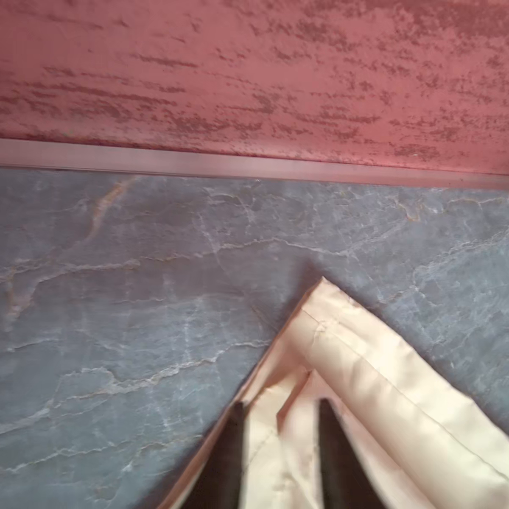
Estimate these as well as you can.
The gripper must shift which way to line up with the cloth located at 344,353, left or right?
right
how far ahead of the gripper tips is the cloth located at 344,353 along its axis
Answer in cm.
roughly 8.8 cm
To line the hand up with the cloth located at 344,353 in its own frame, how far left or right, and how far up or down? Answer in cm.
right 4.6 cm and down 6.1 cm
